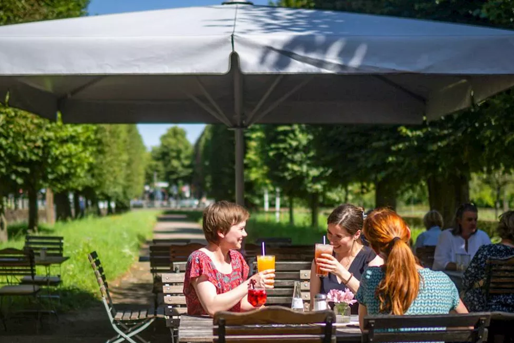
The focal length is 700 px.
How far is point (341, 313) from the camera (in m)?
4.273
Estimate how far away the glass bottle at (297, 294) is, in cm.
432.4
